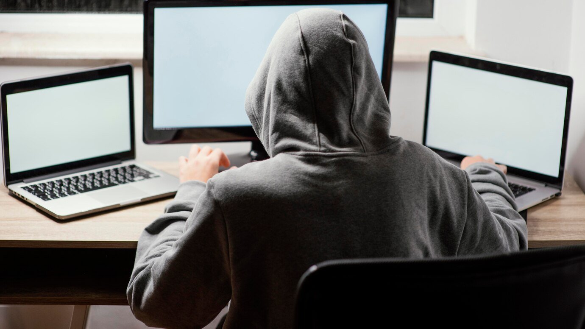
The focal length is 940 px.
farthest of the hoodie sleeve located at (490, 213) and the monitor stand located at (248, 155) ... The monitor stand
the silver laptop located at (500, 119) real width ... 0.34m
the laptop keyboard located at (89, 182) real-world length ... 0.27m
